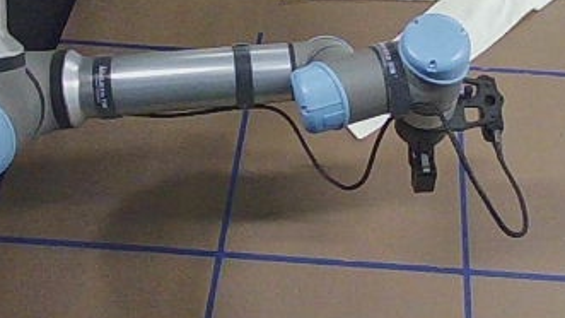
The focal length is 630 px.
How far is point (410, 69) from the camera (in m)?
0.664
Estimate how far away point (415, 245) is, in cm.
103.3
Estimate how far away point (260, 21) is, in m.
1.305
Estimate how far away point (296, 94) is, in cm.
66.4
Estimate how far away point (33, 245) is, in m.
1.031
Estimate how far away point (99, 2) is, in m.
1.334
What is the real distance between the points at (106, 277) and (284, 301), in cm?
28.6
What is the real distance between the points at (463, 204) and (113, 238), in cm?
58.6
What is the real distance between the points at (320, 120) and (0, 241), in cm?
68.7
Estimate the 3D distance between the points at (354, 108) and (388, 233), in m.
0.444
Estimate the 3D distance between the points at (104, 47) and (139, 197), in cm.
34.6
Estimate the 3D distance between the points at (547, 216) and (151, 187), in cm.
67.7
